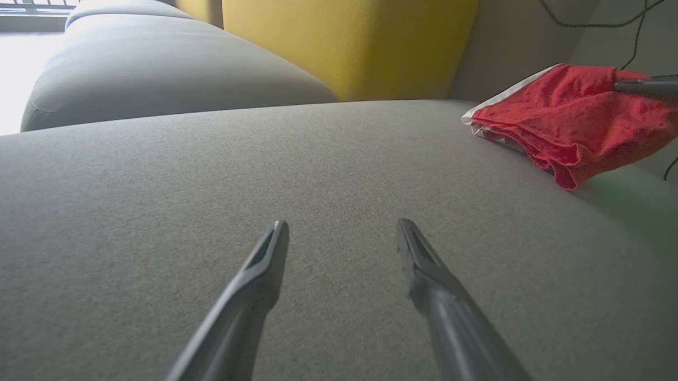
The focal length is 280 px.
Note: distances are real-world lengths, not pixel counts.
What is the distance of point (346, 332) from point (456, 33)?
71.1 centimetres

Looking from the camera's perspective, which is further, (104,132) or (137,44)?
(137,44)

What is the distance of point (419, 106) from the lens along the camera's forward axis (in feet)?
1.530

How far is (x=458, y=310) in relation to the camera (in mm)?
67

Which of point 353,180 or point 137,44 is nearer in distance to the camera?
point 353,180

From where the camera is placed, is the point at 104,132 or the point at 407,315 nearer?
the point at 407,315

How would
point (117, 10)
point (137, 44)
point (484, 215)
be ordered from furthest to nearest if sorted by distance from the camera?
point (117, 10), point (137, 44), point (484, 215)

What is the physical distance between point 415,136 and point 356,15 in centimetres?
37.4

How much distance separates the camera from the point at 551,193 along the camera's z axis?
0.277 m

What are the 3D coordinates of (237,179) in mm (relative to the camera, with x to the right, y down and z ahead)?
(-74, -9, 200)

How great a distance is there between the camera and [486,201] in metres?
0.235

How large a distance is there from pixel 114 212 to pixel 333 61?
58.4 cm

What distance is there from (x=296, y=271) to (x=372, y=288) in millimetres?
41

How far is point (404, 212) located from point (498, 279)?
0.234 ft

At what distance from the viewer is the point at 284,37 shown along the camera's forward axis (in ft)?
2.545

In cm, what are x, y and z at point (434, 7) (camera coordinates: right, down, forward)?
(20.0, -38.7, 56.2)

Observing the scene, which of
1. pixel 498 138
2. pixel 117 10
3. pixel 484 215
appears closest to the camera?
pixel 484 215

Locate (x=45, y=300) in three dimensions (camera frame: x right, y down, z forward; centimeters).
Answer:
(-12.6, 4.8, 11.2)

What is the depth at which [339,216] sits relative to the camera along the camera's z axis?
18.4cm

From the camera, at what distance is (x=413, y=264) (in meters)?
0.082

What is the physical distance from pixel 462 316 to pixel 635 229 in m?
0.322

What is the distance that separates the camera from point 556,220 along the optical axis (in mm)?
233

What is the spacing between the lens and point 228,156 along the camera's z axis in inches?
8.86
